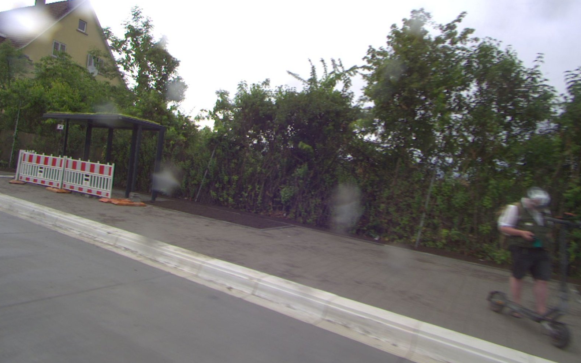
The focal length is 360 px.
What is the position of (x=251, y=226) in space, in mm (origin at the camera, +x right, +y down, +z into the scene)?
(-962, 1082, 8941)

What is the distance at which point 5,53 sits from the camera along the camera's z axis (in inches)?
844

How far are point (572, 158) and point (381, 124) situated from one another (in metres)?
4.28

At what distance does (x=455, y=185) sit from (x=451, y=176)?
493 mm

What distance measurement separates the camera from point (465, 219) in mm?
9111

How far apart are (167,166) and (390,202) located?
870 cm

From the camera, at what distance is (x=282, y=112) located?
39.9 ft

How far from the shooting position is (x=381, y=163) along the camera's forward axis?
11.2 meters

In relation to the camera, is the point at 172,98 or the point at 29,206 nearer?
the point at 29,206

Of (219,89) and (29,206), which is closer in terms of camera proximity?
(29,206)

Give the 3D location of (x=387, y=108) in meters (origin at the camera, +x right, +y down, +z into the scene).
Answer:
(2.72, -1.96, 10.18)

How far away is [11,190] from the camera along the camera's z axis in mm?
10217

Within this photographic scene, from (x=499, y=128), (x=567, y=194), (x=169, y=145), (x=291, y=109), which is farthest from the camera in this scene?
(x=169, y=145)

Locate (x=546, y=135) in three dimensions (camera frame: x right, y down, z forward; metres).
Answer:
(5.75, -1.00, 8.31)

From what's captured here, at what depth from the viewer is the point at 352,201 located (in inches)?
424

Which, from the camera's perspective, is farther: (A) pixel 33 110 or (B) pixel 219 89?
(A) pixel 33 110

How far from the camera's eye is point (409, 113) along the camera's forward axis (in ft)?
32.8

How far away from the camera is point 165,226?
779 cm

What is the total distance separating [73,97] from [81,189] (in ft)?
28.8

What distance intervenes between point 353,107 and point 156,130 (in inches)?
268

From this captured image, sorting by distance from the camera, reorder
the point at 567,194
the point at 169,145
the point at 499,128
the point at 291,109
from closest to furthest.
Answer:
the point at 567,194
the point at 499,128
the point at 291,109
the point at 169,145

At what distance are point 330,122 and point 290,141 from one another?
202cm

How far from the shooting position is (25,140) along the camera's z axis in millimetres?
16044
